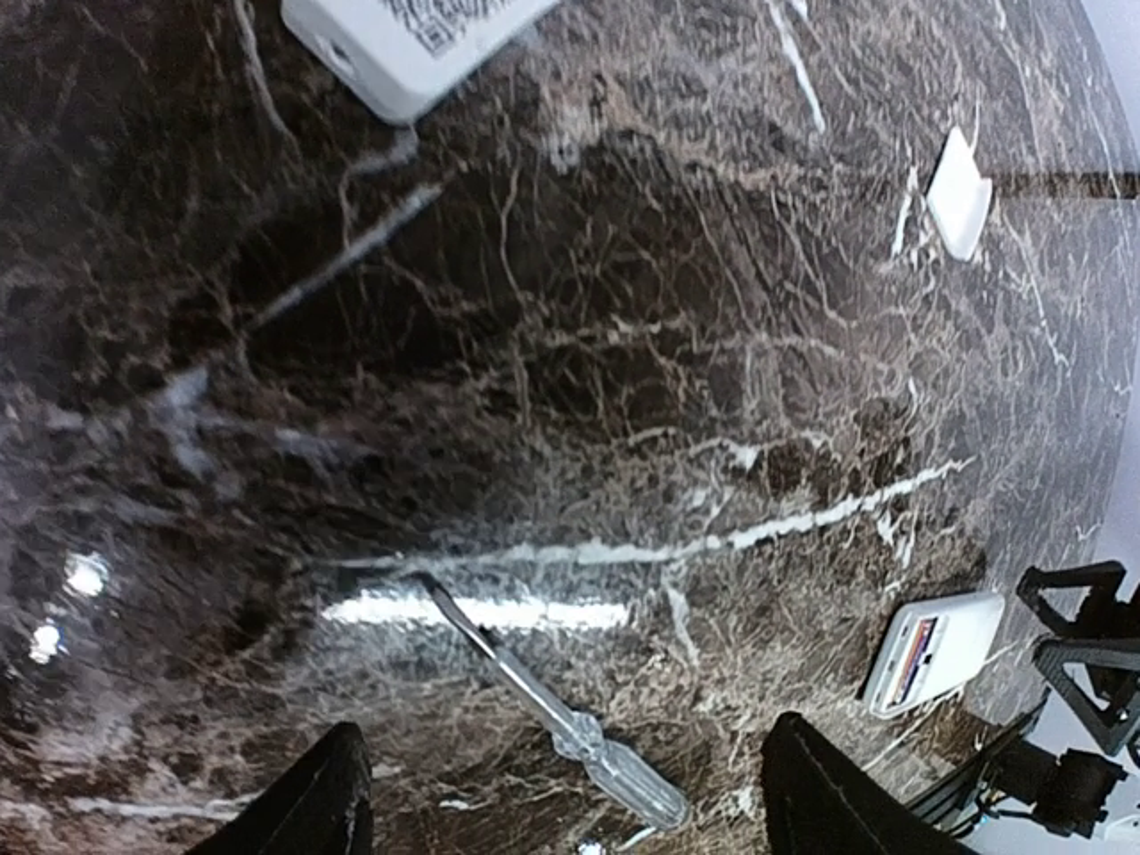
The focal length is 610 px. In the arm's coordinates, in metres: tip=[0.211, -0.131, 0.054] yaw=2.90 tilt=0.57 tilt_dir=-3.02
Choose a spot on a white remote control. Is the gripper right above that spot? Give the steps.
White remote control: at (401, 54)
Going straight down, the gripper lands at: (466, 637)
Error right in the image ~ -0.013 m
Error up in the image ~ 0.113 m
Image right, in the arm's axes = (cos(yaw), sin(yaw)) = (cos(2.90), sin(2.90)) = (-0.971, 0.239)
Image up, in the arm's axes = (-sin(yaw), cos(yaw)) = (-0.239, -0.971)
Move = error right * image right + error up * image up = -0.013 * (-0.971, 0.239) + 0.113 * (-0.239, -0.971) = (-0.014, -0.113) m
Target = tip + move = (0.211, -0.131) + (-0.014, -0.113) = (0.197, -0.244) m
Length of the move = sqrt((-0.014)**2 + (-0.113)**2) = 0.114 m
Lined up (within 0.02 m)? 0.114 >= 0.02, so no
